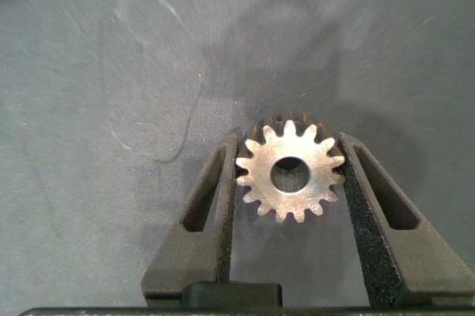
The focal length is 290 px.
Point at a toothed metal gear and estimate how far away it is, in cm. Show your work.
Position in the image: (290, 178)
Edge pixels: (289, 113), (289, 212)
Size in pixels = 212 - 113 = 99 px
True size ≈ 4.0 cm
Depth = focal length · true size / size in pixels = 290 · 4.0 / 99 = 11.7 cm
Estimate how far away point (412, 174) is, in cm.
13.8
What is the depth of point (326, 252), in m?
0.157
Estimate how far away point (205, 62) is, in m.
0.128
